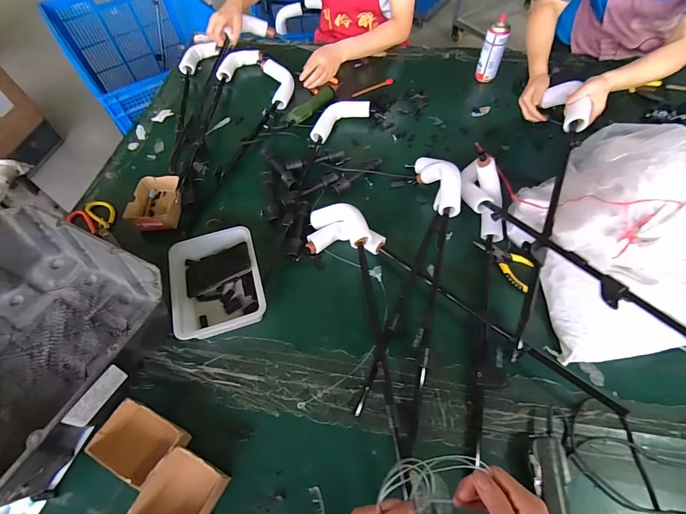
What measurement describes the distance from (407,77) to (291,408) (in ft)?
4.08

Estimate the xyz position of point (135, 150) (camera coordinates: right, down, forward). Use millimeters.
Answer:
(-623, -320, 1060)

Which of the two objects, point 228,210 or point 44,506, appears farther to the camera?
point 228,210

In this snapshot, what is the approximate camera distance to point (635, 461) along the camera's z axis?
0.59 metres

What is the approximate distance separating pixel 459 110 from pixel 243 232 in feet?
2.98

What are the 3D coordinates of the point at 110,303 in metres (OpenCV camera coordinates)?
(-0.501, 0.101, 0.762)

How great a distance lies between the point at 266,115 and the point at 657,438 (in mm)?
1201

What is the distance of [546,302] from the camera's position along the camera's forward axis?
737 millimetres

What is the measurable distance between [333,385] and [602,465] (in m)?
0.47

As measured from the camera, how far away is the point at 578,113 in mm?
765

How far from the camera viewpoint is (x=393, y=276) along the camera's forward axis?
0.80 metres

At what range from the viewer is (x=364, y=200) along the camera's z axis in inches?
37.32

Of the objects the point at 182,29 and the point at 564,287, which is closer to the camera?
the point at 564,287

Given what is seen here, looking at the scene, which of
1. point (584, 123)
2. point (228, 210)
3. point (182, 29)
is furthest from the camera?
point (182, 29)

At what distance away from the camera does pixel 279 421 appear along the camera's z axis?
0.65 meters

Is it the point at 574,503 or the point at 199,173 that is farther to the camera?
the point at 199,173

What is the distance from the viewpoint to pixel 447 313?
75.0cm

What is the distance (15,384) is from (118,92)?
1.21 meters

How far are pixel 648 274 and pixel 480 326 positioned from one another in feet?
1.05

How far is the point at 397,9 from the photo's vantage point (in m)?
1.12

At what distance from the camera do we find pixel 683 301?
623 mm

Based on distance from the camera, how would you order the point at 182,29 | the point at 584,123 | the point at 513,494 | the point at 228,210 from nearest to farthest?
the point at 513,494 → the point at 584,123 → the point at 228,210 → the point at 182,29

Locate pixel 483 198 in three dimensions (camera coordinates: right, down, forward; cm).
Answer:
(33.3, -14.0, 83.1)
